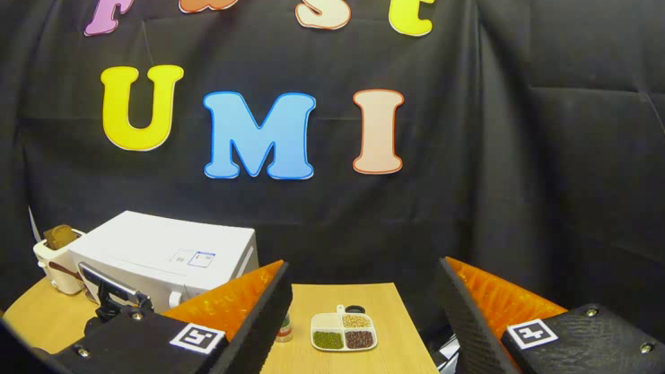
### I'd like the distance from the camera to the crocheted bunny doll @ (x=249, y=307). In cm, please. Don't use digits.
Can't see any crocheted bunny doll

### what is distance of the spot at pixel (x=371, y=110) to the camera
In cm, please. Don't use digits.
Eighty-six centimetres

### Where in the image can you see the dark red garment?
Not in frame

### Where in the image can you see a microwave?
(x=166, y=256)

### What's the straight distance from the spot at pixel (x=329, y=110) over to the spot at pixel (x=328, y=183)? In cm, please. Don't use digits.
Twenty-six centimetres

